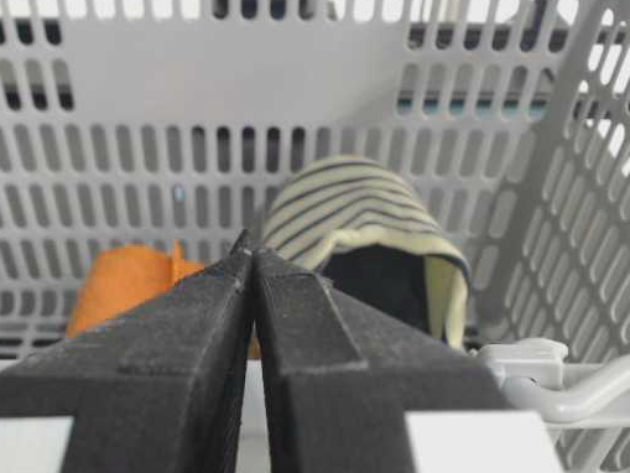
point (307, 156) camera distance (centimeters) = 49.0
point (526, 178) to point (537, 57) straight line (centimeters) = 8.7
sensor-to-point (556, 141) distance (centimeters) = 48.9
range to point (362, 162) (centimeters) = 47.8
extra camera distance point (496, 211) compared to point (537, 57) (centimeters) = 7.7
